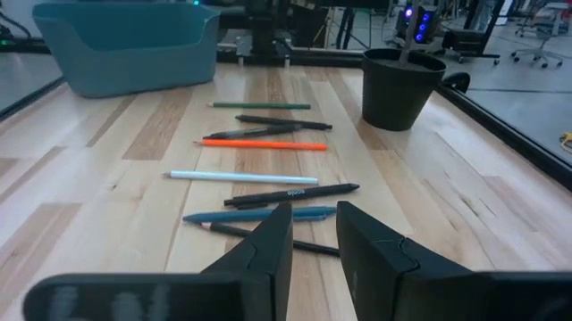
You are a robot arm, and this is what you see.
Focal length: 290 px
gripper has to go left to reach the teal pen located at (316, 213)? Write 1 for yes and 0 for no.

0

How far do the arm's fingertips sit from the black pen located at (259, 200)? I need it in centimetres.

Approx. 18.8 cm.

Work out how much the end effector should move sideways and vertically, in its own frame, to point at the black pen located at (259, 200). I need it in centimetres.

3.8 cm left, then 8.3 cm down.

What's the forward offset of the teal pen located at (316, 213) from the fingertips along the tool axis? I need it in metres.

Approx. 0.151 m.

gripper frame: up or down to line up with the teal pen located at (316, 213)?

Down.

